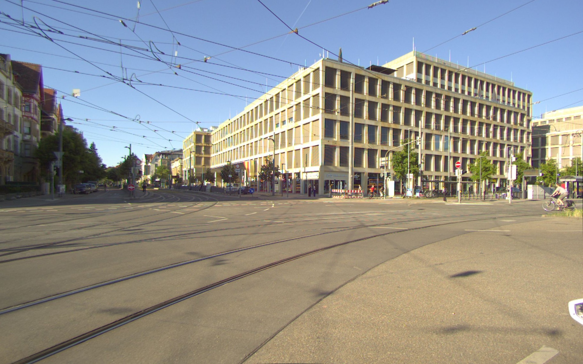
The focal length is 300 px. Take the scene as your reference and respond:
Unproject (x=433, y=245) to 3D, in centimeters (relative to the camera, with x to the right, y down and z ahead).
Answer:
(343, 144, 732)

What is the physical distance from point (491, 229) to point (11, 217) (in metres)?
17.1

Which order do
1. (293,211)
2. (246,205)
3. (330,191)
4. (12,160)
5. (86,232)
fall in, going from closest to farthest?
(86,232) → (293,211) → (246,205) → (330,191) → (12,160)

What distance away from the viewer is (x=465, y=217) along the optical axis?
13950 mm

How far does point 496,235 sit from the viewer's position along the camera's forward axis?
894 cm

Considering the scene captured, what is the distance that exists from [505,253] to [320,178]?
37169 mm

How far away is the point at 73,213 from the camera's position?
501 inches

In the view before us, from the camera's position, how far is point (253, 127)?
6775 cm

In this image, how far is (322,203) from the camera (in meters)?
21.5

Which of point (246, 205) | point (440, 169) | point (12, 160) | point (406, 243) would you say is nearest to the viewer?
point (406, 243)

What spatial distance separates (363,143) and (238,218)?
38600 millimetres

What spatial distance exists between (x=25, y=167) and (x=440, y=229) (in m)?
63.7

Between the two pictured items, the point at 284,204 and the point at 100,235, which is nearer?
the point at 100,235

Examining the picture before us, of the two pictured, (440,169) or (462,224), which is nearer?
(462,224)

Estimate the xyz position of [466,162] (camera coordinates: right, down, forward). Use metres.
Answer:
(31.27, -3.84, 54.09)

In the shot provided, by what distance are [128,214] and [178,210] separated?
2257 millimetres

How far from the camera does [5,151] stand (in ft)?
129

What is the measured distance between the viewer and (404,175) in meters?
43.3

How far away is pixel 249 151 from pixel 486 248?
6545cm

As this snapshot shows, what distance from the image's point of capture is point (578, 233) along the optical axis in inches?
376

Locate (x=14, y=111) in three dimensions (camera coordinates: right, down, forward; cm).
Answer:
(-4292, -1070, 4589)

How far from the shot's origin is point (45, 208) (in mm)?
14455

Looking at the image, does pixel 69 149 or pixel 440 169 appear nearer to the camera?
pixel 69 149
